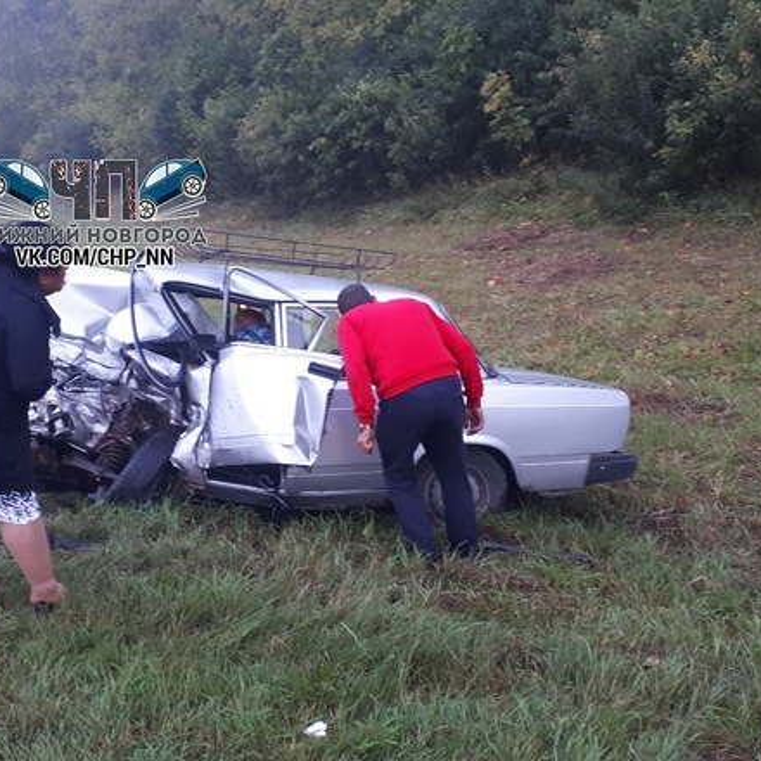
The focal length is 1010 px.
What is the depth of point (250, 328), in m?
5.344
